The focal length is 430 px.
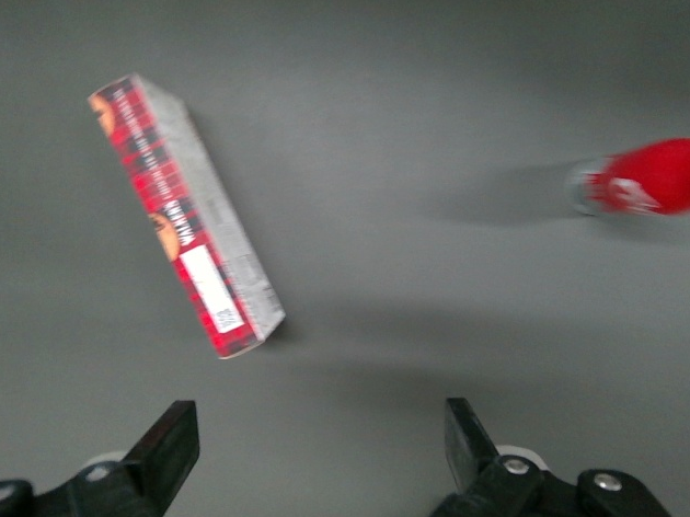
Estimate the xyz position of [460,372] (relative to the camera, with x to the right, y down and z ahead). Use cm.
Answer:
(11.6, 11.5, 42.4)

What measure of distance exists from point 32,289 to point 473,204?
0.47m

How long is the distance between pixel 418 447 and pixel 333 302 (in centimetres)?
17.5

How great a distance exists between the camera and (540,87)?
39.4 cm

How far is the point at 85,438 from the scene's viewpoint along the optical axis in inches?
18.44

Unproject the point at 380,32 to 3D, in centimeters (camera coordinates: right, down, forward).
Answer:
(3.4, -21.4, 40.4)

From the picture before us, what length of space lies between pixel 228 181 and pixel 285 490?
1.091 feet

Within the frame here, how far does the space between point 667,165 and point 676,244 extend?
0.17m

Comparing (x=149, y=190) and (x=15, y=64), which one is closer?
(x=149, y=190)

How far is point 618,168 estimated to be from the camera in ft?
1.02

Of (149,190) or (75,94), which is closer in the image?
(149,190)

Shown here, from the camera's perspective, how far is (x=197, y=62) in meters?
0.42

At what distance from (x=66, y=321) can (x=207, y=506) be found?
25.4 cm

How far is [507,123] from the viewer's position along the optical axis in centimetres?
39.9

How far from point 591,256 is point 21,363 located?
1.997ft

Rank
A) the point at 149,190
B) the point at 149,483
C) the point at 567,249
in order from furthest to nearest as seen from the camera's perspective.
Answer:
the point at 567,249, the point at 149,190, the point at 149,483

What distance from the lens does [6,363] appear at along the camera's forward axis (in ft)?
1.54

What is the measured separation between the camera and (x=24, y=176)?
45.0cm

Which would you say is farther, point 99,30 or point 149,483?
point 99,30

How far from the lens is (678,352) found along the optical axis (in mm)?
402

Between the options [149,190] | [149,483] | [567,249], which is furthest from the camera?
[567,249]

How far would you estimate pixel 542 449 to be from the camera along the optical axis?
0.42 m

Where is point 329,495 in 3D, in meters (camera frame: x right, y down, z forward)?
(-0.017, 0.253, 0.448)
